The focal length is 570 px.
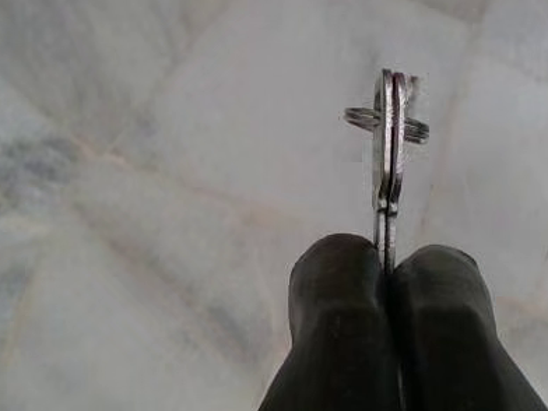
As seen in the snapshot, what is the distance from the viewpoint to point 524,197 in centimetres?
61.5

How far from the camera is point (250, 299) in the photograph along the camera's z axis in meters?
0.654

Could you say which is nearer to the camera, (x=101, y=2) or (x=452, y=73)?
(x=452, y=73)

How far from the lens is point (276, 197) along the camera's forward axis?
0.661 meters

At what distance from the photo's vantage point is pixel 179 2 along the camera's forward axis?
705mm

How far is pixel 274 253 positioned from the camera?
65.4cm

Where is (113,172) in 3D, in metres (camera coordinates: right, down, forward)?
(-0.187, -0.036, 0.699)

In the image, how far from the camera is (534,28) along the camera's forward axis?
629 millimetres

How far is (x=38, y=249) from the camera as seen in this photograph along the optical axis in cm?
70.7

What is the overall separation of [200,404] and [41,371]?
0.197 m

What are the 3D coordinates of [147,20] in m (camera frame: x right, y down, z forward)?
(-0.147, -0.217, 0.711)

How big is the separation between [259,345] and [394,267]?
0.580 m

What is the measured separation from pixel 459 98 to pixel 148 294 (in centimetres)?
42.5

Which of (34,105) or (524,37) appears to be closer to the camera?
(524,37)

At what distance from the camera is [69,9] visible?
2.394 ft

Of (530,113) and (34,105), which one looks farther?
(34,105)

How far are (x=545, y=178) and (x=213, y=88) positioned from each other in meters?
0.397

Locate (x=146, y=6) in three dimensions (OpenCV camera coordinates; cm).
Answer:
(-14.9, -23.4, 71.3)

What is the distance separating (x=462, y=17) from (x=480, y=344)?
2.147 ft

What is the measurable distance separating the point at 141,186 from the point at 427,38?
37.3 centimetres

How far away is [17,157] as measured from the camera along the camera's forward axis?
72.3 cm
